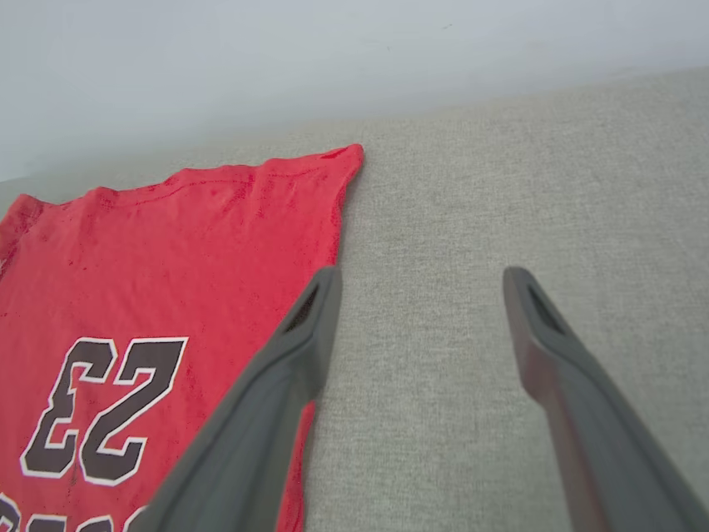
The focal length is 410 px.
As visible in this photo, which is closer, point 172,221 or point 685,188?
point 685,188

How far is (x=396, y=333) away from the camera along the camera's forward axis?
22.2 cm

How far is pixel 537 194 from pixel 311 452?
0.636 ft

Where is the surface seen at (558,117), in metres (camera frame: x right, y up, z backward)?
(0.147, 0.108, -0.273)

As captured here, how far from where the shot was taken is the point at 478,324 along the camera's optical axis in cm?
20.8

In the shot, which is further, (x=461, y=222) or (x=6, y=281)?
(x=6, y=281)

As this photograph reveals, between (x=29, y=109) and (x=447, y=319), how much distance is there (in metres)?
0.705

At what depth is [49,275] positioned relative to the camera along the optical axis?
354mm

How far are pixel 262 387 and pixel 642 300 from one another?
19.7 cm

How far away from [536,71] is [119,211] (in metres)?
0.454

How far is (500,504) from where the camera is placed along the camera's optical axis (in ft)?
0.550

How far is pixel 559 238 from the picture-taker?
0.218m

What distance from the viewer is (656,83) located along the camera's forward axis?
0.268m

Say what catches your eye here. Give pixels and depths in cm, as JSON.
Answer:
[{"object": "pale wall", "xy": [303, 35], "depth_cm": 46.0}]

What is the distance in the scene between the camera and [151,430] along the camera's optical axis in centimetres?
24.4

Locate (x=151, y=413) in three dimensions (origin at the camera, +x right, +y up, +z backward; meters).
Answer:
(-0.114, -0.083, -0.250)

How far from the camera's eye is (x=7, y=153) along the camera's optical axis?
0.730 m

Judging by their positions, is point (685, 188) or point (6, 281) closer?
point (685, 188)
